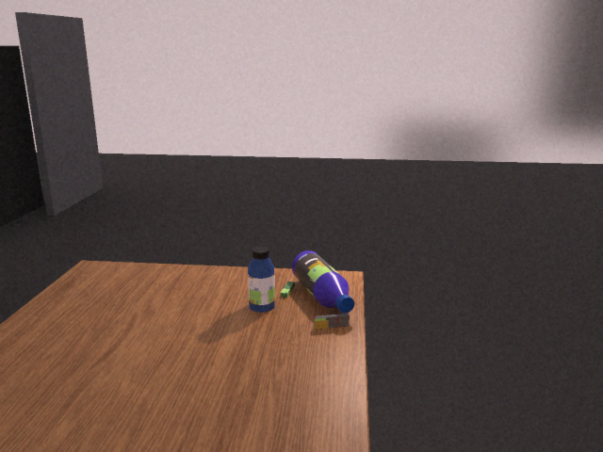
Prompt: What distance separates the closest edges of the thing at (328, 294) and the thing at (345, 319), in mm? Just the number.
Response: 6

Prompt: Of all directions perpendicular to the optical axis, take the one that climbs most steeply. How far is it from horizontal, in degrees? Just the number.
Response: 71

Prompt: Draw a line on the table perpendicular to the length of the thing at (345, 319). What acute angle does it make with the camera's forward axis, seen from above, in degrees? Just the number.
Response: 11

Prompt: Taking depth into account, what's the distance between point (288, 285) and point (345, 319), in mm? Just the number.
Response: 176

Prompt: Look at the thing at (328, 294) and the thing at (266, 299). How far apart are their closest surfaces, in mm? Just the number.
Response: 65

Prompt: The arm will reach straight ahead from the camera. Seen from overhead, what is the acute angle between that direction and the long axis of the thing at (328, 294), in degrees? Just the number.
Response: 21

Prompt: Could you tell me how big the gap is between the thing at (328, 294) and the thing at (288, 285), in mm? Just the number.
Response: 8

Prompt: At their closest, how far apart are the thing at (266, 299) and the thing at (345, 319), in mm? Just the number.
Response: 99

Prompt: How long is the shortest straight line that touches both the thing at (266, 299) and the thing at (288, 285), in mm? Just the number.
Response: 27

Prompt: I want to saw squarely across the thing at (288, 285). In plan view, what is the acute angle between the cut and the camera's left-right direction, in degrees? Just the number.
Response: 15

